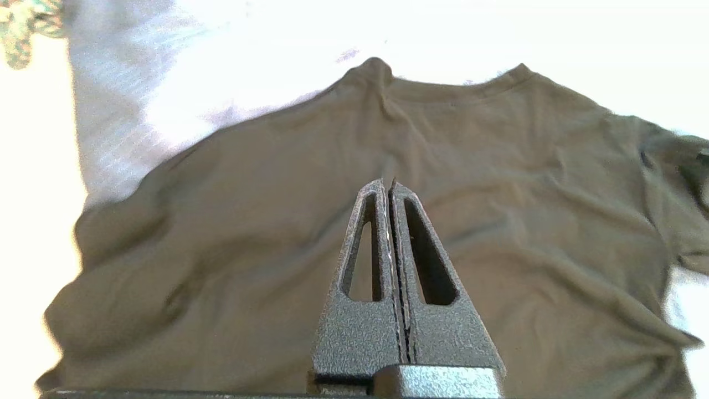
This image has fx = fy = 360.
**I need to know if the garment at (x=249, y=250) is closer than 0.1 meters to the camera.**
Nope.

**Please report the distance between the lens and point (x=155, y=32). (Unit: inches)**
10.1

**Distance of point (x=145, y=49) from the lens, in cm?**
25.4

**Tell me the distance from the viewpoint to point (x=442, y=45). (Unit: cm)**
34.8

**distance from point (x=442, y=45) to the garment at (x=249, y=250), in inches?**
10.3

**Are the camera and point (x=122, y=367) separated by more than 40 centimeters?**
Nope.

